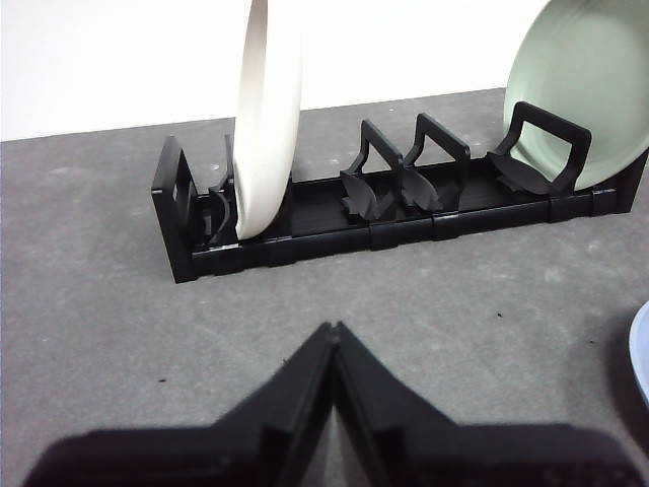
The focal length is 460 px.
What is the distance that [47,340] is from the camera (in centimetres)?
30.3

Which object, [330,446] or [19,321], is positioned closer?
[330,446]

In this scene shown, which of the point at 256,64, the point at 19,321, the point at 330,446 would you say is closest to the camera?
the point at 330,446

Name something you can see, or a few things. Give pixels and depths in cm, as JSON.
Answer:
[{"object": "cream-white plate", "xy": [269, 113], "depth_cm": 26.8}, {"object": "green plate", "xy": [588, 82], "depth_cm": 42.4}, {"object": "rack", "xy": [385, 217], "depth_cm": 37.6}]

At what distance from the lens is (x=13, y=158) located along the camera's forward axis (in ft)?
1.949

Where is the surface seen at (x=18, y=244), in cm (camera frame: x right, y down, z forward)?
(-27.8, 0.0, 41.1)

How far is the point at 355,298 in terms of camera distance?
327mm

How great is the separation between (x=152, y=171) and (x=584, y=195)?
1.472 feet

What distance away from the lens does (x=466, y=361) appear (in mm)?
274

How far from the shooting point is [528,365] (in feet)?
0.883

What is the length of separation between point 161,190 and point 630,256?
0.350 m

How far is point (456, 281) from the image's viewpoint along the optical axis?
339 mm

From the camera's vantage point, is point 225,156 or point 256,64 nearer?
point 256,64

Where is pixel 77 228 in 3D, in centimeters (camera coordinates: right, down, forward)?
(-23.6, -1.4, 42.9)

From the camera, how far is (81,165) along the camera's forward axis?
56.0cm

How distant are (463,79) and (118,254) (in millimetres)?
612

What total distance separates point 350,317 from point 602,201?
0.255m

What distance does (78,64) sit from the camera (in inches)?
24.88
